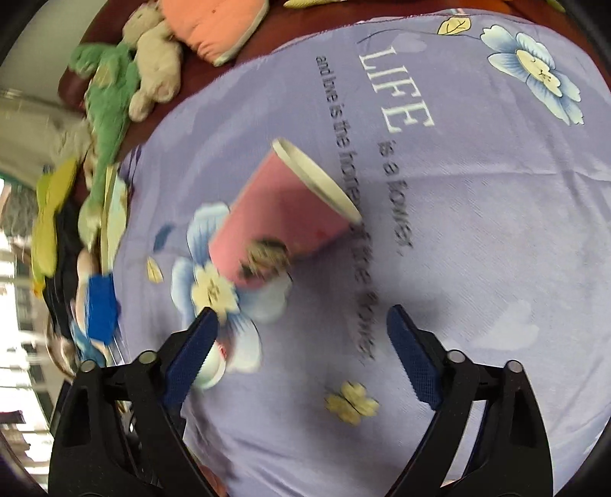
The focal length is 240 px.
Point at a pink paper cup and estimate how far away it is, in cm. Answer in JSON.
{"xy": [289, 209], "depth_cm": 11.7}
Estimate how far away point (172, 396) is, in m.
0.06
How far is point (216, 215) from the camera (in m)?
0.22
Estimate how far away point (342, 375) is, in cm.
15.4
